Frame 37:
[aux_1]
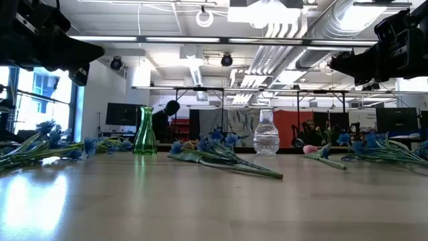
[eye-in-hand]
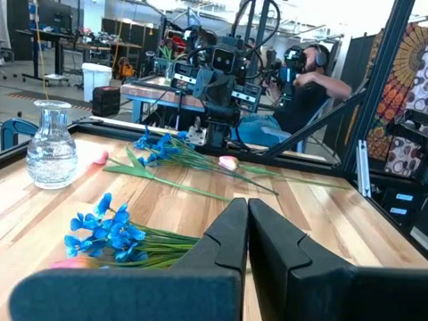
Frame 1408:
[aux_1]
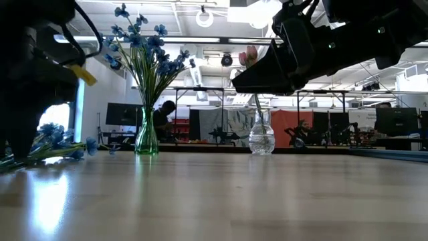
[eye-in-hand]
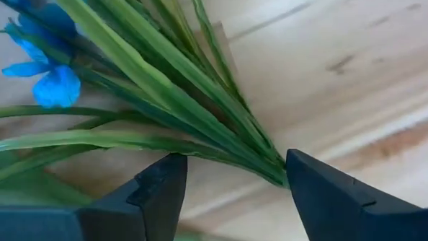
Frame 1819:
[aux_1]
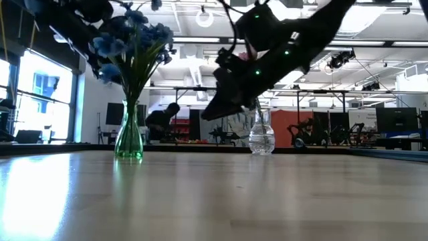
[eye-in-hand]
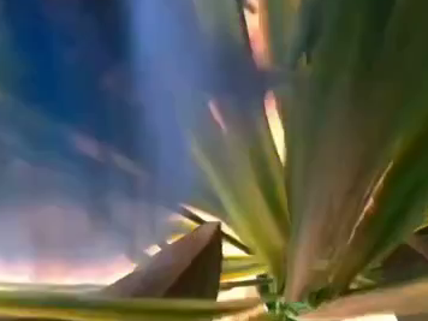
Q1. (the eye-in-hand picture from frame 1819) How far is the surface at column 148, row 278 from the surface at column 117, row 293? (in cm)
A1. 0.7 cm

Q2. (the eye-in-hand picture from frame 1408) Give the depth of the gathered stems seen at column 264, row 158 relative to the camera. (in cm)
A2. 10.9 cm

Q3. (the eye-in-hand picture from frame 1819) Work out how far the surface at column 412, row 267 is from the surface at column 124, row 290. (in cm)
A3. 6.0 cm

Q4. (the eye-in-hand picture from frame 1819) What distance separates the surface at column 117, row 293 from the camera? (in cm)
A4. 6.8 cm

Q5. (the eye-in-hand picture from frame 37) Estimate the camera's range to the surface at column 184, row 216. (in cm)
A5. 45.8 cm

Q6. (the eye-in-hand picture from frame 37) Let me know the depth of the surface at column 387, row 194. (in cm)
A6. 76.6 cm

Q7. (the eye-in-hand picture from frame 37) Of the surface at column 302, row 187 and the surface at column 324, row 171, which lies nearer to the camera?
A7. the surface at column 302, row 187

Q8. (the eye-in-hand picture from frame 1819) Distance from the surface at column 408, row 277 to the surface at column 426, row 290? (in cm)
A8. 0.7 cm

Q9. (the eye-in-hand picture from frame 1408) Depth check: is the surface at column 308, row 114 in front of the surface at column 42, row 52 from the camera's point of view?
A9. nope

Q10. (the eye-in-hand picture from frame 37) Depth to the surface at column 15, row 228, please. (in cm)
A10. 36.3 cm

